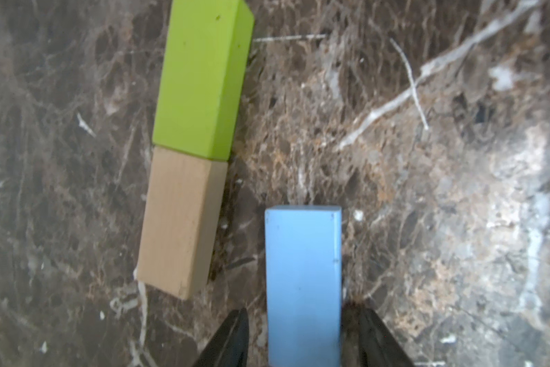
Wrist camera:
**Question:** How far does the bare wood block seen at (186, 183) extend at its longest? Use a full sentence.
**Answer:** From one end to the other, the bare wood block seen at (186, 183) is roughly 5.8 centimeters.

**Question:** I'd like to know the width of the bare wood block seen at (186, 183). Use a full sentence.
**Answer:** To fit around the bare wood block seen at (186, 183), the fingers should spread 3.2 centimeters.

